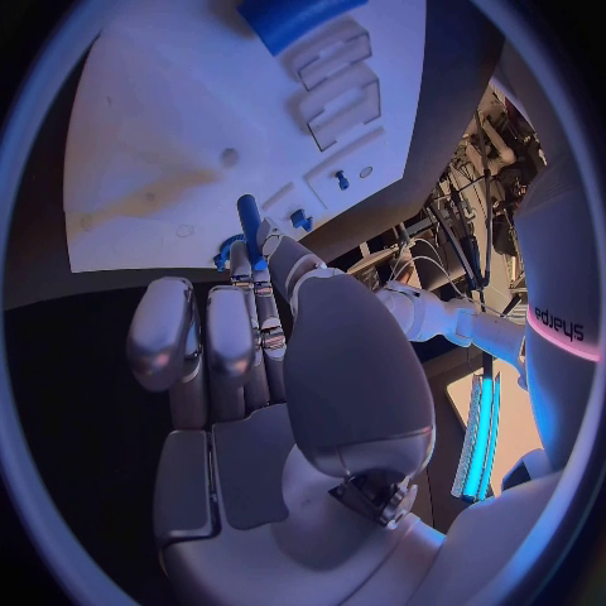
range delta the spot at (412, 311) minus the spot at (371, 190): 0.051 m
distance camera to the spot at (433, 234): 1.165 m
distant one of the spot at (283, 166), the spot at (325, 121): the spot at (283, 166)
the spot at (402, 244) observed depth: 1.261 m
the spot at (283, 142) camera distance: 0.135 m
